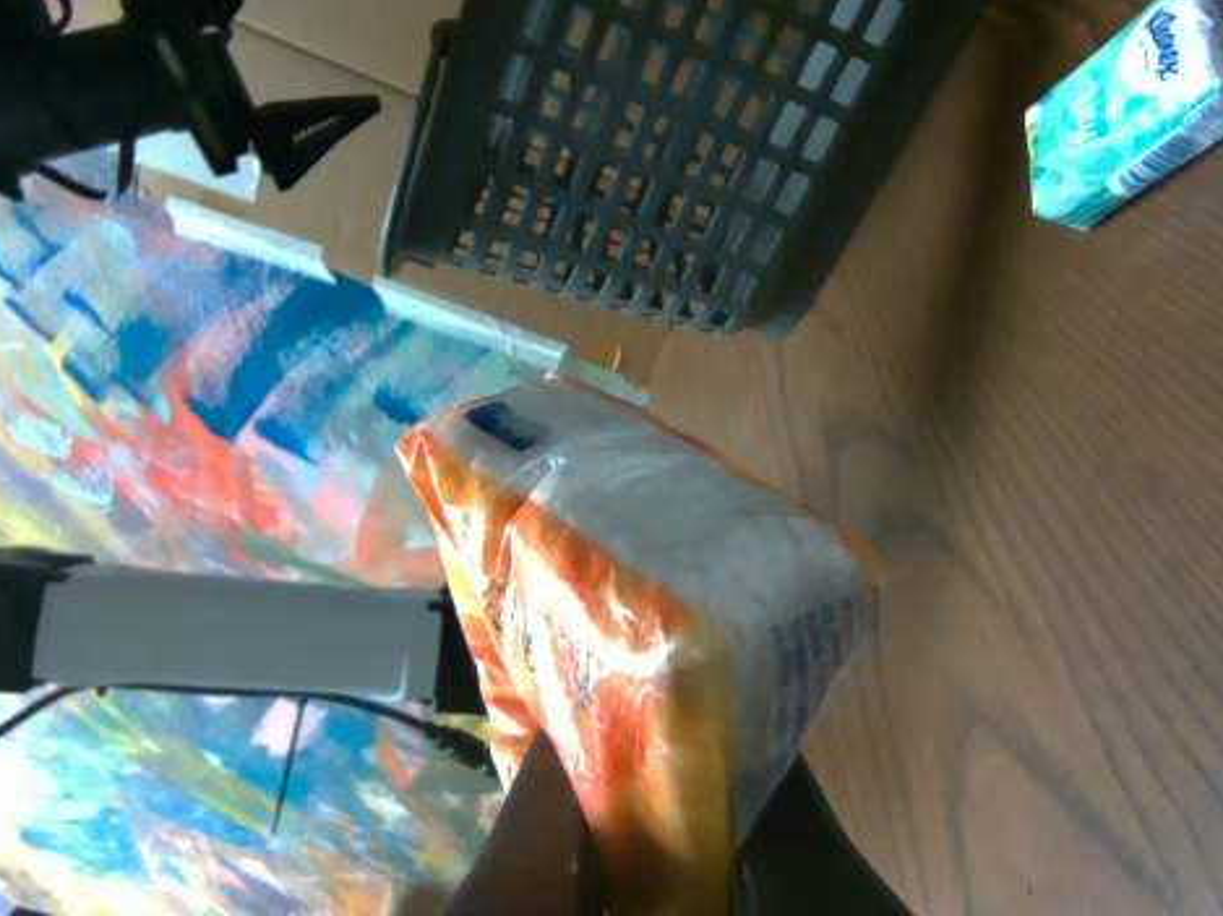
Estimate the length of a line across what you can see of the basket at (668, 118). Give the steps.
True size ≈ 29.6 cm
Opposite edges: (408, 153), (895, 153)
Size in the image = 895 - 408 = 487 px
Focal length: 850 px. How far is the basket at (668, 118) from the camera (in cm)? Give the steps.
Distance = focal length · true size / size in the image = 850 · 29.6 / 487 = 51.7 cm
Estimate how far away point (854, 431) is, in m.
0.459
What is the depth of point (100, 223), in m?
0.939
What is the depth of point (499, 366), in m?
1.040
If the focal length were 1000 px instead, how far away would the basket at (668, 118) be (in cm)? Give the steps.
Distance = focal length · true size / size in the image = 1000 · 29.6 / 487 = 60.8 cm
